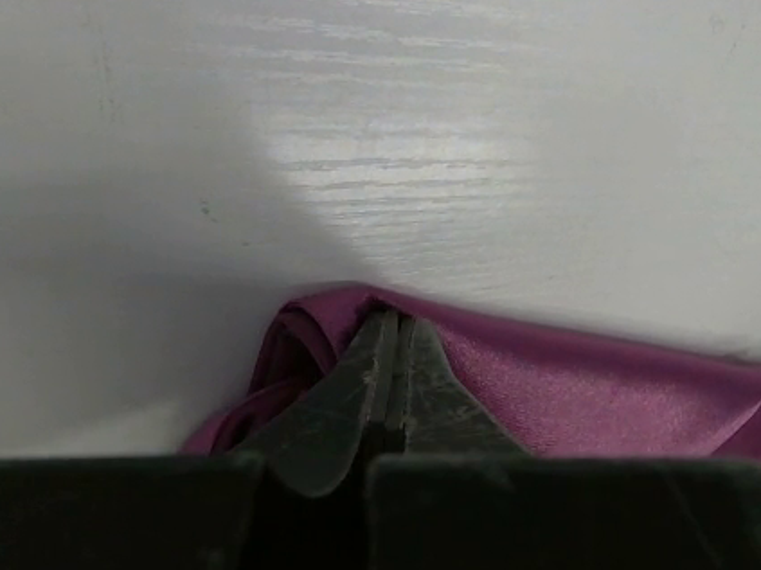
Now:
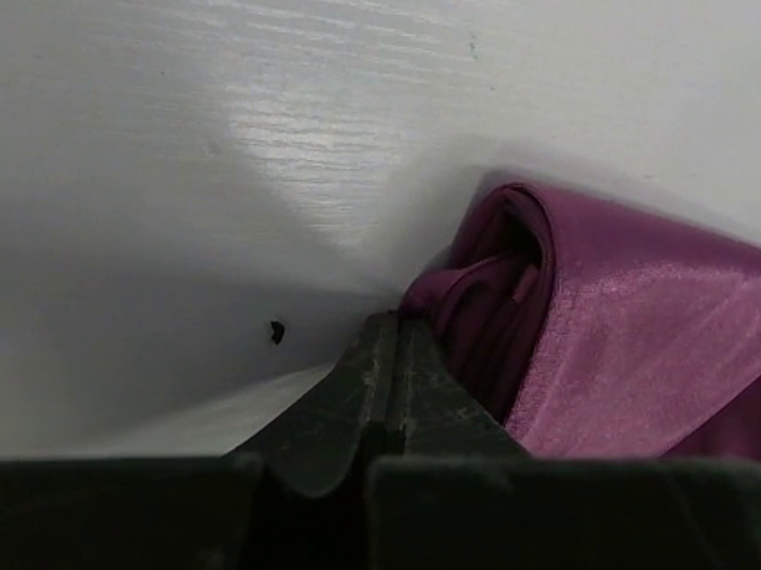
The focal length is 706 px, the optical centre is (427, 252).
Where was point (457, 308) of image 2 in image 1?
hidden
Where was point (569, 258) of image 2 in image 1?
hidden
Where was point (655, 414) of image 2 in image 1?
hidden
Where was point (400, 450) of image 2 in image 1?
on the gripper
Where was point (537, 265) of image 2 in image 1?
hidden
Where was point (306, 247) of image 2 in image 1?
[68, 424]
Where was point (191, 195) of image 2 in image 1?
out of view
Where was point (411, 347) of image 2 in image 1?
on the gripper
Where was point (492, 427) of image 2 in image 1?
on the gripper
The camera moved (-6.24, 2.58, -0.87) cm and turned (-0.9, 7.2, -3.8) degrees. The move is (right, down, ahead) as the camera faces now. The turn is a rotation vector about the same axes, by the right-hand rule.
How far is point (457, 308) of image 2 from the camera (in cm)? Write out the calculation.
Match in image 1: hidden, so can't triangulate
Depth ≈ 14.3 cm
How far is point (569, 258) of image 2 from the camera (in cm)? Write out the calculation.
Match in image 1: hidden, so can't triangulate
Depth ≈ 14.0 cm
